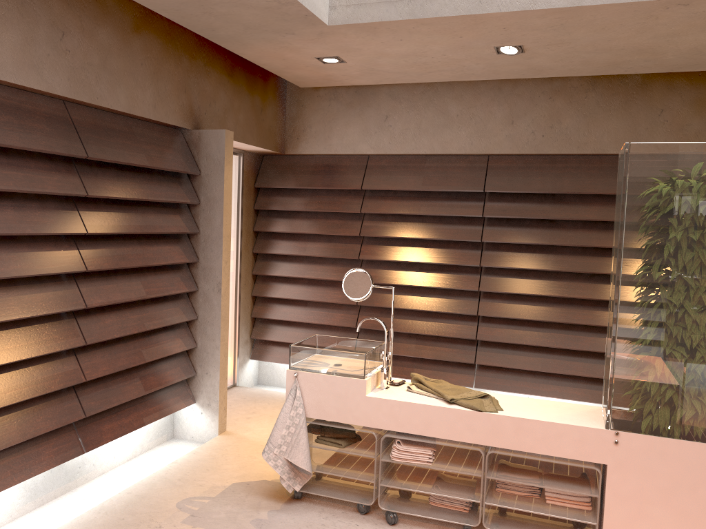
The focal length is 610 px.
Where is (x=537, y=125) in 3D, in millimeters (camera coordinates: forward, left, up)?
(4541, -1370, 1037)

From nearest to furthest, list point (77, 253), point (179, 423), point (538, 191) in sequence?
point (77, 253)
point (179, 423)
point (538, 191)

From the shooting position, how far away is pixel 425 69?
13.7ft

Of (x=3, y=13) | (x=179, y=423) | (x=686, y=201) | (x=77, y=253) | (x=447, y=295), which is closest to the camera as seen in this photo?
(x=686, y=201)

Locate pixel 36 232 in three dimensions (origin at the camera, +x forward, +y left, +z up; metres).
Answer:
(2.79, 1.44, 0.15)

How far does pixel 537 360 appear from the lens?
4593 millimetres

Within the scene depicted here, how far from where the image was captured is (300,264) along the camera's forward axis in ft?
17.2

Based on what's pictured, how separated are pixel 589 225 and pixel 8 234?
370 cm

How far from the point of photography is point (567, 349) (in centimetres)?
457

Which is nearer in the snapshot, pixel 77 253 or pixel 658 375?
pixel 658 375

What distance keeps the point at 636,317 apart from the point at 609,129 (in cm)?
230

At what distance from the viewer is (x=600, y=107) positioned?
4.39m

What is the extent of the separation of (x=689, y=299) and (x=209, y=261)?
2763mm

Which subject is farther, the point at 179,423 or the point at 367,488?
the point at 179,423

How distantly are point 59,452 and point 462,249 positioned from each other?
3068 mm

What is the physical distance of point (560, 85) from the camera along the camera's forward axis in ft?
14.7

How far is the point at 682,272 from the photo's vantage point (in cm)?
245

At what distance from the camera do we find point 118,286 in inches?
133

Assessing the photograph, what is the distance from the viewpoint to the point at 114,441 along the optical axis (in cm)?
361

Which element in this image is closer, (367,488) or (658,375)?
(658,375)

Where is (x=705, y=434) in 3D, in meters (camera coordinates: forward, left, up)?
(2.46, -1.42, -0.69)

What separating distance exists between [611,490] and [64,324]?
266 centimetres

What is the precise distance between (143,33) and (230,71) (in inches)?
37.1
